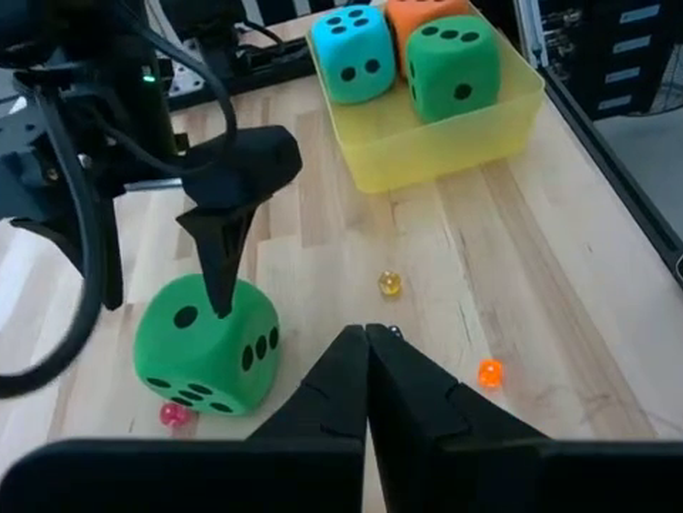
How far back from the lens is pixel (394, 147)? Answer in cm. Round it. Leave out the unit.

41

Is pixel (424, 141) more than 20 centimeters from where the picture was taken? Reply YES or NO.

YES

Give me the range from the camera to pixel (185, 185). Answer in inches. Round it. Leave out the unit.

9

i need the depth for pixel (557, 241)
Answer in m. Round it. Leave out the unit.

0.38

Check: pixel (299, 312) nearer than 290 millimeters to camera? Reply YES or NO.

NO

